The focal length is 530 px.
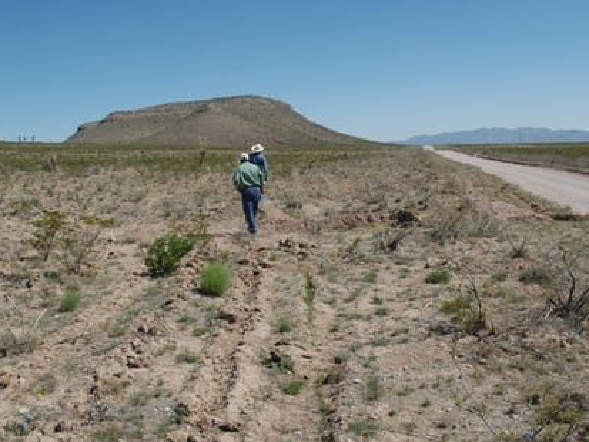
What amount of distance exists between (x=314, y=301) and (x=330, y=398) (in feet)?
9.65

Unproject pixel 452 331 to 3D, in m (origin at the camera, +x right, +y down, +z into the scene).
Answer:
(1.87, 1.30, 6.29)

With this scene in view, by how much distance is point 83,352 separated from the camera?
5.85 m

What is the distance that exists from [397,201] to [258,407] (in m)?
14.1

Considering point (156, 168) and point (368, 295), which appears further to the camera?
point (156, 168)

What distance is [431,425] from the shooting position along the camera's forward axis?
4.40 meters

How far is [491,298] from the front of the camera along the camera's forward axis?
294 inches

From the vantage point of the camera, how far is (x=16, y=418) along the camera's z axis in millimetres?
4462

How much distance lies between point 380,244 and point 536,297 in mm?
4145

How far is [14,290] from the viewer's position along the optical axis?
316 inches

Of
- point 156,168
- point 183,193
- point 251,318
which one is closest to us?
point 251,318

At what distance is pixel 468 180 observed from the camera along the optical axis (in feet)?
86.6

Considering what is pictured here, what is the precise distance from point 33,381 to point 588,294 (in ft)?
20.9

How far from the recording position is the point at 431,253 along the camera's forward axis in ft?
34.4

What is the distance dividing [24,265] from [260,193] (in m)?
4.98

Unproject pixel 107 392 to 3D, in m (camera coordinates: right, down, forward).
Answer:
(-1.72, 1.58, 4.93)

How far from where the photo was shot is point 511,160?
52.6 meters

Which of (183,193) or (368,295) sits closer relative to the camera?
(368,295)

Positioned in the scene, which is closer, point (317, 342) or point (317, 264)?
point (317, 342)

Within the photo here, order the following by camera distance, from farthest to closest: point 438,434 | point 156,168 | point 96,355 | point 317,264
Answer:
point 156,168 > point 317,264 > point 96,355 > point 438,434

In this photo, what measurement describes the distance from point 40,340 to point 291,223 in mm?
8759

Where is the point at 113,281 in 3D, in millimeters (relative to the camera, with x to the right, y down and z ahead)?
(-2950, 985, 8676)

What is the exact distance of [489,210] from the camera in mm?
15598
